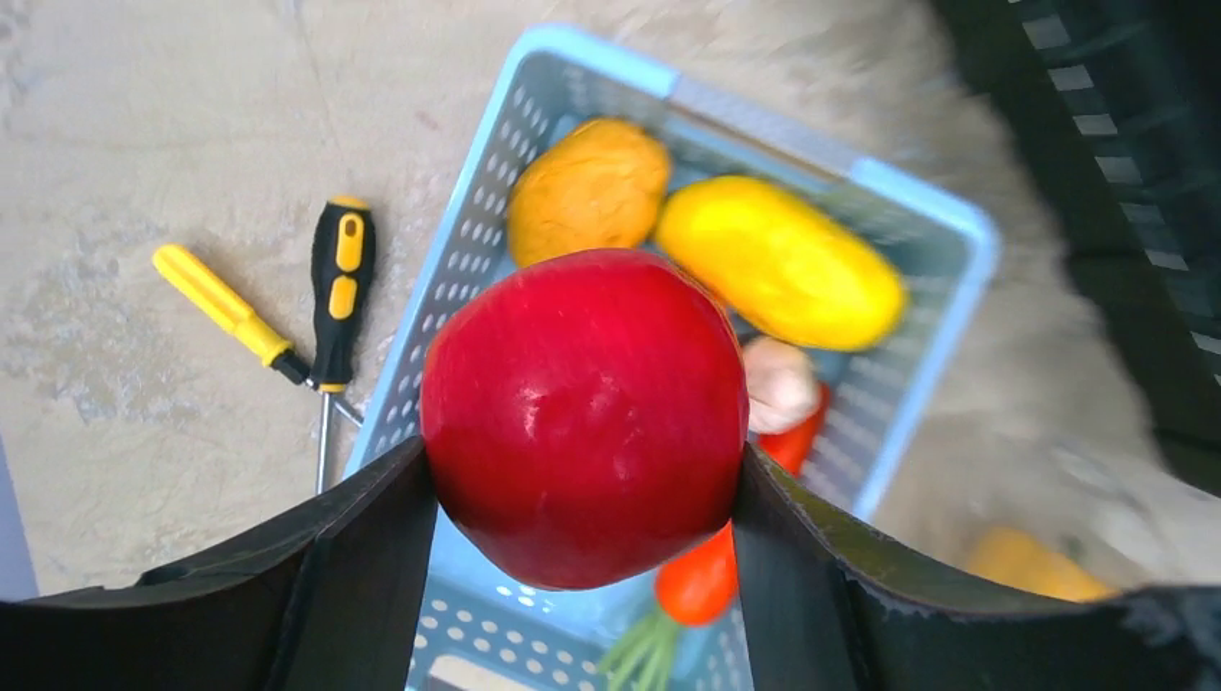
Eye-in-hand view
### Which of the two, the light-blue basket or the glossy red toy fruit, is further from the camera? Answer in a sentence.
Between the light-blue basket and the glossy red toy fruit, the greater distance from the camera belongs to the light-blue basket.

### Verify: width of the glossy red toy fruit > 0.045 meters?
yes

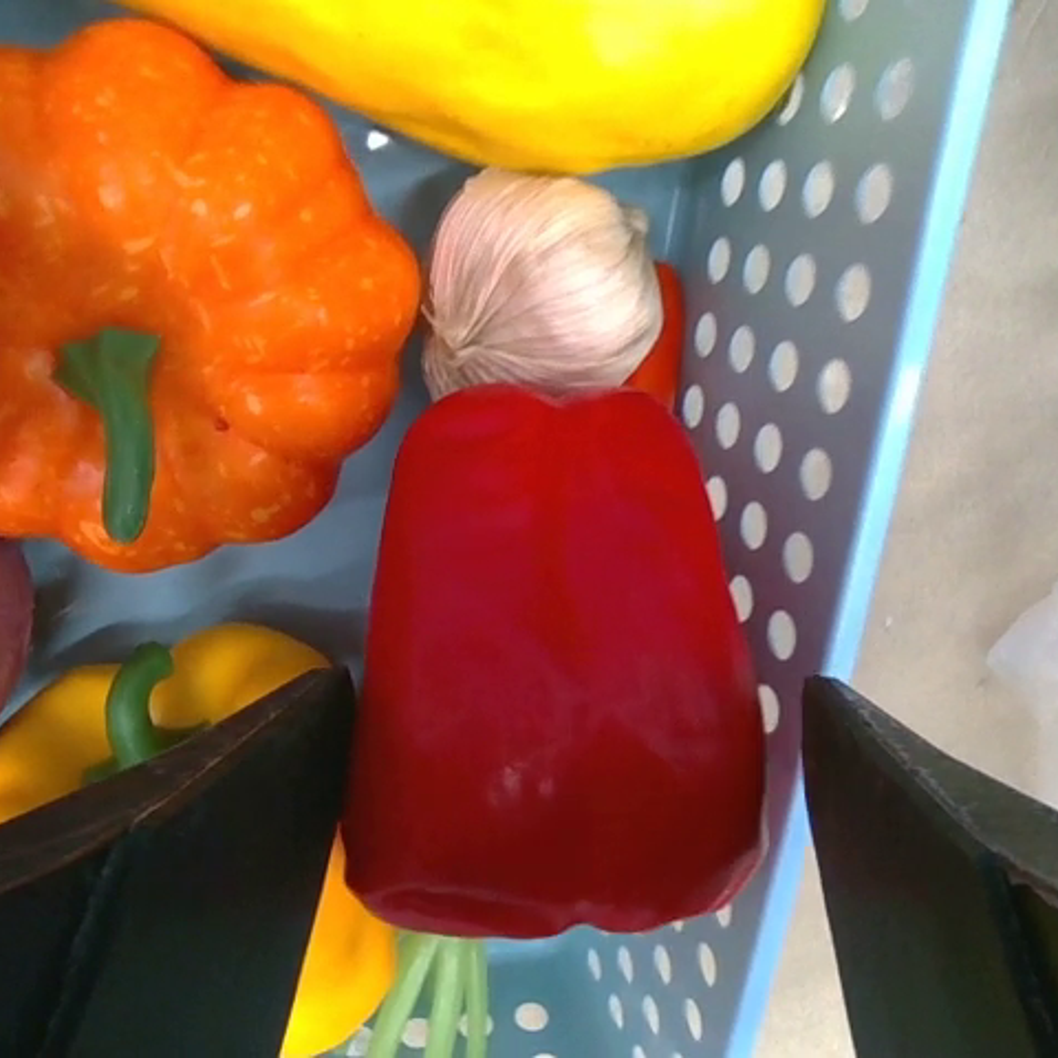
### Which of the two, the basket or the red pepper at (554, 810), is further from the camera? Answer in a sentence.
Between the basket and the red pepper at (554, 810), the greater distance from the camera belongs to the basket.

### Verify: width of the red pepper at (554, 810) > 0.03 meters?
yes

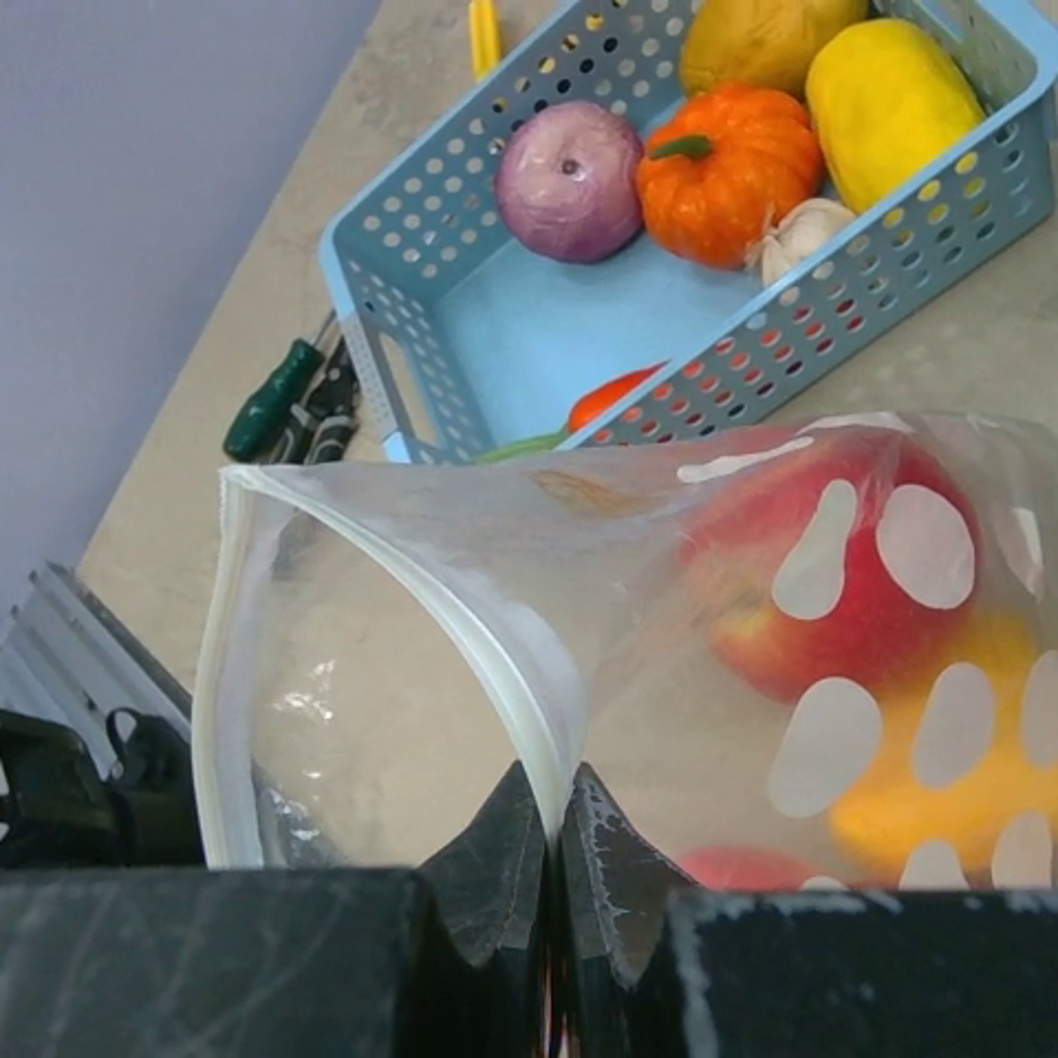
### Which of the two, the orange pumpkin at (728, 170) or the red apple at (834, 534), is further from the camera? Answer in a sentence.
Between the orange pumpkin at (728, 170) and the red apple at (834, 534), the greater distance from the camera belongs to the orange pumpkin.

### Verify: width of the orange pumpkin at (728, 170) > 0.2 meters?
no

